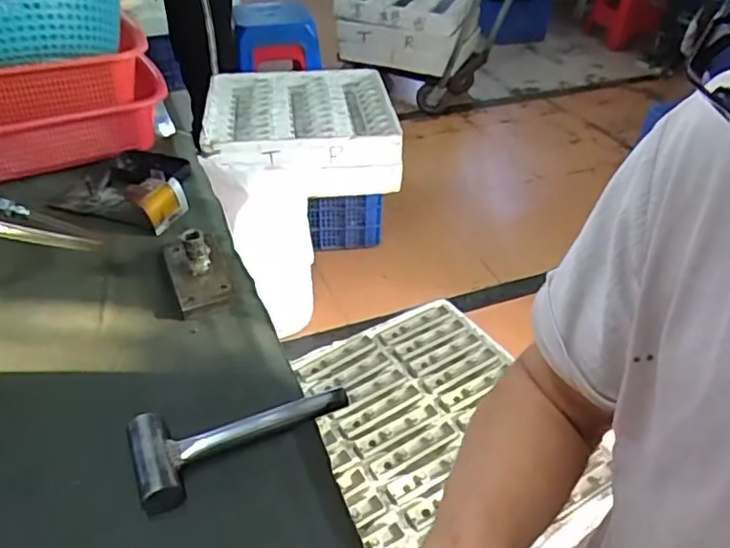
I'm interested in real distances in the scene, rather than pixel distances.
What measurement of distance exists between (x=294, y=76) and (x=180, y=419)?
1.74m

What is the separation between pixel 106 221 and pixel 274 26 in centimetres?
177.6

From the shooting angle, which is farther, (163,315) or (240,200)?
(240,200)

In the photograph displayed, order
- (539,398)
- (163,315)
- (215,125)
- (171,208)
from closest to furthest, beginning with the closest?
(539,398), (163,315), (171,208), (215,125)

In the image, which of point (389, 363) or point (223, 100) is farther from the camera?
point (223, 100)

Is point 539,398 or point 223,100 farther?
point 223,100

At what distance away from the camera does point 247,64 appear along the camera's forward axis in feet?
7.98

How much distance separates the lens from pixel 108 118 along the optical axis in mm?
850

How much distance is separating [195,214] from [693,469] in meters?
0.65

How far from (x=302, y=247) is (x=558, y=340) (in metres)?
1.27

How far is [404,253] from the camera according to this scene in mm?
1952

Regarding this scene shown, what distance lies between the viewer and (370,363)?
1.12 metres

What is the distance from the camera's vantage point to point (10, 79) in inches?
30.27

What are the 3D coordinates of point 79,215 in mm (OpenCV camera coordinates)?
(-360, -74, 780)

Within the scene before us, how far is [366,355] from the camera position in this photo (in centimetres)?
113.6

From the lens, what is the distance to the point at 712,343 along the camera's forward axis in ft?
0.91

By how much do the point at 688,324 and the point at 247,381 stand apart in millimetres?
382

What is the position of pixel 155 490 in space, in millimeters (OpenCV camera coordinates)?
(-154, 159, 455)

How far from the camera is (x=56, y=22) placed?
0.74 meters

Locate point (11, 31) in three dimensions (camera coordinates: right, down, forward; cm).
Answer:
(-40.6, -27.9, 71.2)

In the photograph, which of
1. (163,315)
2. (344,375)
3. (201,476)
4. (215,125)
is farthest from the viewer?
(215,125)

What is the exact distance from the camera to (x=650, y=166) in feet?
1.01

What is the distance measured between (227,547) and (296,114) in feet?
5.27
